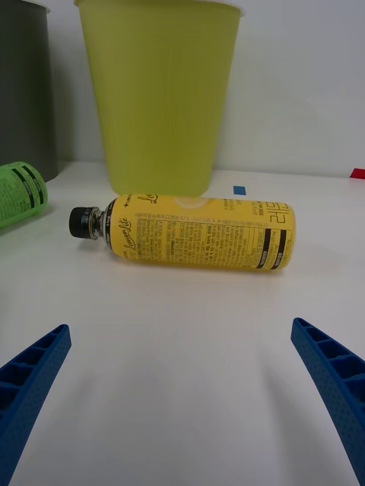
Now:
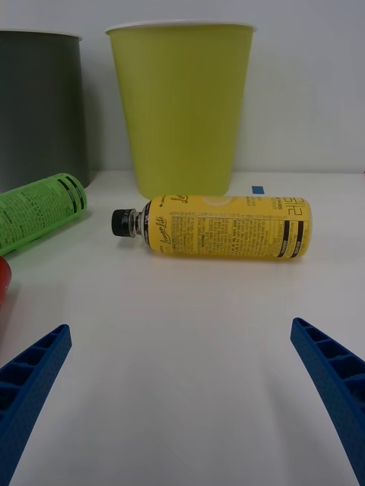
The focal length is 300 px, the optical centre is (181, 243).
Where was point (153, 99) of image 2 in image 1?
[125, 84]
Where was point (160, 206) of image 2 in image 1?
[125, 205]
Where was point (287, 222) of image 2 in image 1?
[268, 230]
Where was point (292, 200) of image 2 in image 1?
[275, 205]
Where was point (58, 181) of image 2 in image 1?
[13, 170]
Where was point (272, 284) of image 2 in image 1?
[249, 300]
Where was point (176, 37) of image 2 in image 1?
[153, 12]
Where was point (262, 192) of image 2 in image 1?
[244, 193]
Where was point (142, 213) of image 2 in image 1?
[105, 212]
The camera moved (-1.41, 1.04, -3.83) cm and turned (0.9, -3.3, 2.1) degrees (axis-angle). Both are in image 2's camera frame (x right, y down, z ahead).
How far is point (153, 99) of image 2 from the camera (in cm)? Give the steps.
Same point in image 1: (125, 84)
Lens distortion: small
Without the rotation = (125, 84) rotated by (-0.9, 3.3, -2.1) degrees = (138, 93)
Shift in x = 138 - 153 = -15 px
Pixels from centre = 138 - 181 = -43 px
Depth = (focal length * move right - pixels from centre * move ahead) / shift = (300 * (-1.41) - (-43) * (-3.83)) / (-15) = (-423 - 164.69) / (-15) = -587.69 / (-15) = 39.2 cm
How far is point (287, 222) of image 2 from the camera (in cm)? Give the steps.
Same point in image 1: (268, 230)
Lens distortion: small
Without the rotation = (268, 230) rotated by (-0.9, 3.3, -2.1) degrees = (287, 231)
Shift in y = 231 - 222 = 9 px, too small to triangulate
Depth ~ 28.9 cm
